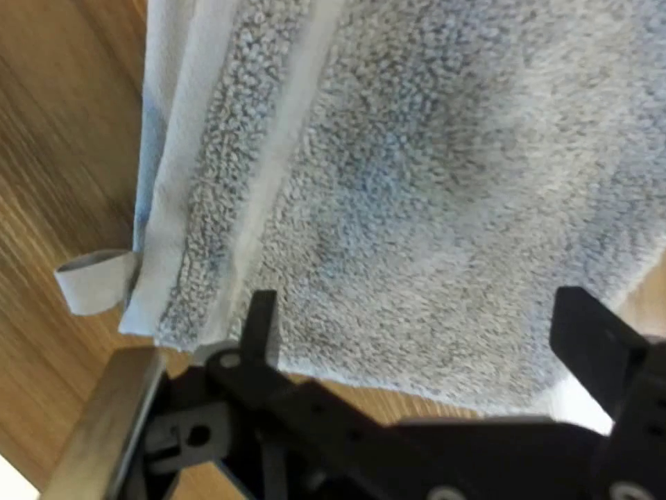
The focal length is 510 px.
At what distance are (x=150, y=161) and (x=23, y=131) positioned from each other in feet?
0.15

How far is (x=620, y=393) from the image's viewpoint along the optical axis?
0.13m

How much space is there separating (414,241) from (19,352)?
0.18m

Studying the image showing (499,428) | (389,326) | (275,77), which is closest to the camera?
(499,428)

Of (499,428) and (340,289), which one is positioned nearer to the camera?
(499,428)

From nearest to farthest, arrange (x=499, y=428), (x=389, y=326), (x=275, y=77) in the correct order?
(x=499, y=428)
(x=275, y=77)
(x=389, y=326)

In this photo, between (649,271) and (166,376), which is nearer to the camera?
(166,376)

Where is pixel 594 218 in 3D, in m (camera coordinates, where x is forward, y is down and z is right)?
(0.185, -0.012, 0.095)

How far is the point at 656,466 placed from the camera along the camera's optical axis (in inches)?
2.89

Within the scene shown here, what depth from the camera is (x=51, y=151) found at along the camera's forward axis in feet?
0.61

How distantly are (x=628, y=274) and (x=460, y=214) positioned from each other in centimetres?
6.9

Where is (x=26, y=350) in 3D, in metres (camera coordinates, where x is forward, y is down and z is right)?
(0.225, 0.044, -0.135)

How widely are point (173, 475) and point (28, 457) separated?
7.71 inches

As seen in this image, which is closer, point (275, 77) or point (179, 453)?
point (179, 453)

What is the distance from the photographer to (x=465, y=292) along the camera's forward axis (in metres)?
0.20

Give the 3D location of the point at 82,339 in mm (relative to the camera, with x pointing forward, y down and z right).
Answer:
(223, 39, -109)

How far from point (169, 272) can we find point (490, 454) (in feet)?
0.46

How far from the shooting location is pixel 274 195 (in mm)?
183

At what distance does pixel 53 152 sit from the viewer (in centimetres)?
18.5

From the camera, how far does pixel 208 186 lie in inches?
7.09

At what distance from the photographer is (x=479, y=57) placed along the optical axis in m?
0.17

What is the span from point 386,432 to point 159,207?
0.431ft

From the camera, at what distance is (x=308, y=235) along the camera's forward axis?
7.58 inches
